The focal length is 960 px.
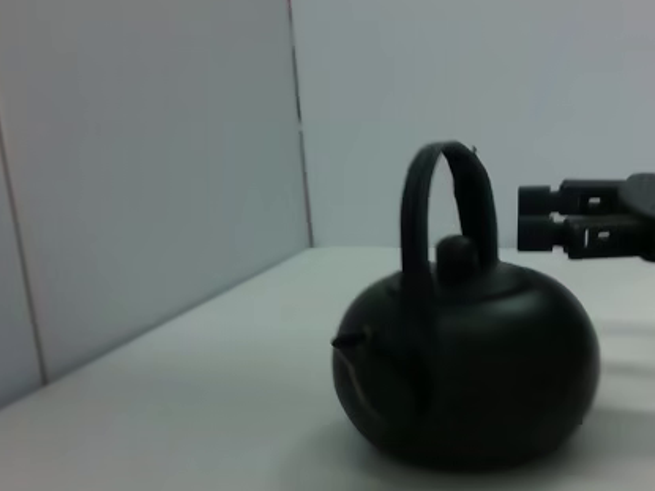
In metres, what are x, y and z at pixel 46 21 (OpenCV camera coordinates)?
(-0.193, -0.154, 0.665)

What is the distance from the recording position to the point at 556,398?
17.91 inches

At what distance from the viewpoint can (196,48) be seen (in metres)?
0.825

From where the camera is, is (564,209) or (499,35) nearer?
(564,209)

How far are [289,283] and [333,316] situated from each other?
0.412ft

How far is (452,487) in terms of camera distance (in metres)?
0.462

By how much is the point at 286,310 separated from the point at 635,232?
1.197 ft

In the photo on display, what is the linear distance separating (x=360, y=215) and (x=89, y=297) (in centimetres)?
36.2

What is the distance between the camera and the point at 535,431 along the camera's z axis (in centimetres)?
45.5

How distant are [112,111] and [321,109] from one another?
0.980ft

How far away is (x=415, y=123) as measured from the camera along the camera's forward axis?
3.096ft

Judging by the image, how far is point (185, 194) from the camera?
0.815 m

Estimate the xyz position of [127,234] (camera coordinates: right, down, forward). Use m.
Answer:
(-0.157, -0.009, 0.747)

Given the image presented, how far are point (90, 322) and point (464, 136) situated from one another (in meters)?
0.408

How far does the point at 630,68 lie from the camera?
85.1cm

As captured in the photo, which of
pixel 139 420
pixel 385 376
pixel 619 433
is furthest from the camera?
pixel 139 420

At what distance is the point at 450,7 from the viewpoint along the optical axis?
2.961 feet

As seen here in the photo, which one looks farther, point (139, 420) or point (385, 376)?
point (139, 420)

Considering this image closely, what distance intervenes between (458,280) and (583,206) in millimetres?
90

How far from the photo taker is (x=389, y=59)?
0.939 m

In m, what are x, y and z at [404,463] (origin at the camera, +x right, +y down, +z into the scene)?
(0.040, 0.112, 0.492)

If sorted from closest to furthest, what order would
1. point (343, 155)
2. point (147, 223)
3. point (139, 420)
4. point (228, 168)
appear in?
point (139, 420) < point (147, 223) < point (228, 168) < point (343, 155)

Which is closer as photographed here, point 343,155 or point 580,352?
point 580,352
